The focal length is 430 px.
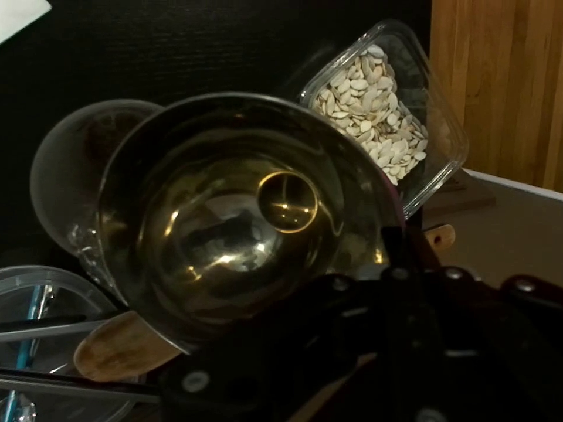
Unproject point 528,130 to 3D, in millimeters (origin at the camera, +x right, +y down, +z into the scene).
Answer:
(928, -305, 1548)

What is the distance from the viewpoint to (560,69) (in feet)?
4.970

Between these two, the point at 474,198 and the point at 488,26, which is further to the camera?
the point at 488,26

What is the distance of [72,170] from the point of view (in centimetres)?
25.4

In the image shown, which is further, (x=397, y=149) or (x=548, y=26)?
(x=548, y=26)

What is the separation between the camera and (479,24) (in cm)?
135.5

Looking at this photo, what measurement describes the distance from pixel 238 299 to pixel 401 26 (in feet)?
1.047

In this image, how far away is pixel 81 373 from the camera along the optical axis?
280 mm

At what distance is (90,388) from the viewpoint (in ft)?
1.144

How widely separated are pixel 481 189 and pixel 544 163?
756 millimetres

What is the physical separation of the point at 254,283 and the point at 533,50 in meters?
1.651

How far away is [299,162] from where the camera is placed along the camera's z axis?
0.194 meters

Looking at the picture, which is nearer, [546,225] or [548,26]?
[546,225]

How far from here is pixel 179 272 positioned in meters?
0.203

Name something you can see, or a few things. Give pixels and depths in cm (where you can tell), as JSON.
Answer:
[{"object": "small bright-edged circle", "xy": [287, 203], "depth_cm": 20.7}, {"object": "clear plastic tub", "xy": [19, 280]}]

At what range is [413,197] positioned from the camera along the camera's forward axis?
494 mm

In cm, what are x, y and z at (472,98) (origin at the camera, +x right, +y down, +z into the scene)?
(65.2, -38.7, 142.2)

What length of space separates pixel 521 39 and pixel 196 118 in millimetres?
1617
